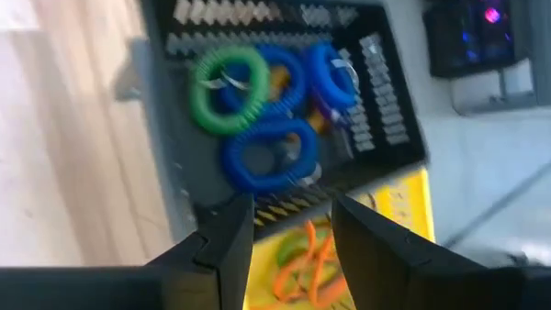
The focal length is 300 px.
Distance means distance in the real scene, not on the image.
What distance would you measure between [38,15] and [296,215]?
264 mm

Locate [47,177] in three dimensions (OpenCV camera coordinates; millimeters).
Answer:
(-187, 18, 238)

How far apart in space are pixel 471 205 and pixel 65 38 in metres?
2.296

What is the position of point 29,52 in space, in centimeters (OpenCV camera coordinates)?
(-19.7, -8.2, 23.3)

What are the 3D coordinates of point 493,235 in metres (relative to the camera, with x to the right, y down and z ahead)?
(1.540, 0.567, 2.120)

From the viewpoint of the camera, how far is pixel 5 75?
0.225 meters

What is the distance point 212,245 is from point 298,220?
8.6 centimetres

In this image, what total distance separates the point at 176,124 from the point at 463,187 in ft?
7.052

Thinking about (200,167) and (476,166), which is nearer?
(200,167)

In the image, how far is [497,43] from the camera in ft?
4.879

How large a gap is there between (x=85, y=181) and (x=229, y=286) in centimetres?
24.4

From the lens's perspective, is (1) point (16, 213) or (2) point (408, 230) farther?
(1) point (16, 213)

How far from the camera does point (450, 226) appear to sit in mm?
1824

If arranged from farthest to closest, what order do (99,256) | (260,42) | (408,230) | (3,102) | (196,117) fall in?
(99,256) → (3,102) → (260,42) → (196,117) → (408,230)

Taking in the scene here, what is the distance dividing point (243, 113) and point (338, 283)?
6.00 inches

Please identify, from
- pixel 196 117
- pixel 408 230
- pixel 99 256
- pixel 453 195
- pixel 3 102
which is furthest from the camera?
pixel 453 195

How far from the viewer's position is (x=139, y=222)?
0.906ft

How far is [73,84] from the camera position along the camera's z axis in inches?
9.80

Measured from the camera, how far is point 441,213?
69.50 inches

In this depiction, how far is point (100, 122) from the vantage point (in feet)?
0.852

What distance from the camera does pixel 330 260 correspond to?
0.741 feet

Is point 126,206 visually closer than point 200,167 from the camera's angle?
No

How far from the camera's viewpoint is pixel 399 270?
65mm
